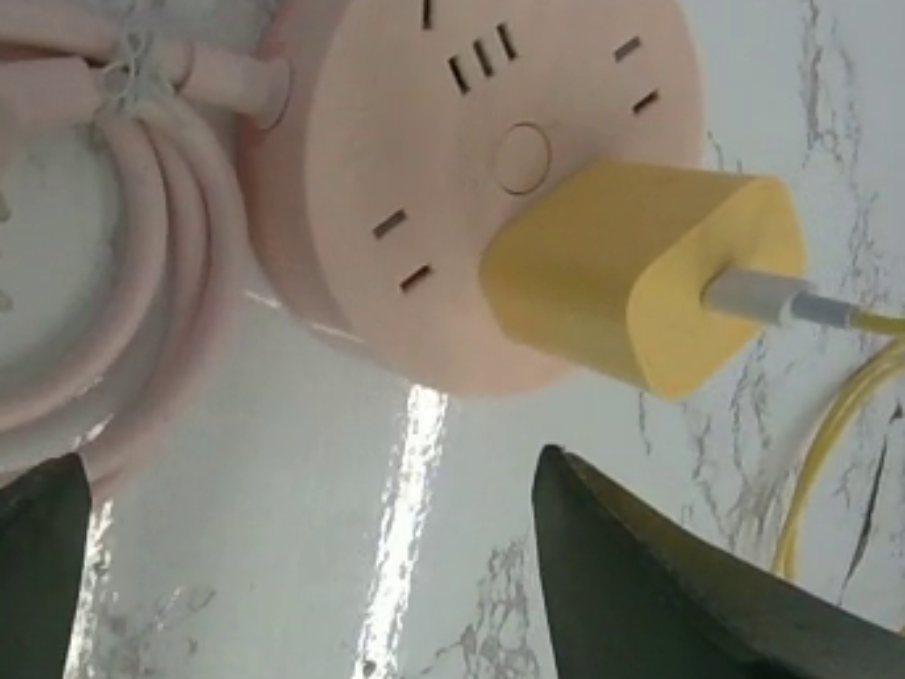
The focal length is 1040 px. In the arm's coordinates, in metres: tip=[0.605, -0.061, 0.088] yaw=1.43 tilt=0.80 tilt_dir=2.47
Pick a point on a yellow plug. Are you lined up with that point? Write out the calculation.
Yellow plug: at (598, 275)
Where the gripper would land if lowered straight down: (170, 386)
Gap right in the picture ≈ 0.060 m
Gap up in the picture ≈ 0.024 m
Picture right, in the arm's axes = (cos(yaw), sin(yaw)) = (cos(1.43), sin(1.43)) = (0.140, 0.990)
Picture up, in the arm's axes = (-sin(yaw), cos(yaw)) = (-0.990, 0.140)
Move = gap right × picture right + gap up × picture up = 0.060 × (0.140, 0.990) + 0.024 × (-0.990, 0.140) = (-0.015, 0.063) m
Goal = tip + move = (0.605, -0.061) + (-0.015, 0.063) = (0.590, 0.002) m
Length of the move = √((-0.015)² + 0.063²) = 0.065 m
Lined up (within 0.02 m)? 0.065 ≥ 0.02, so no
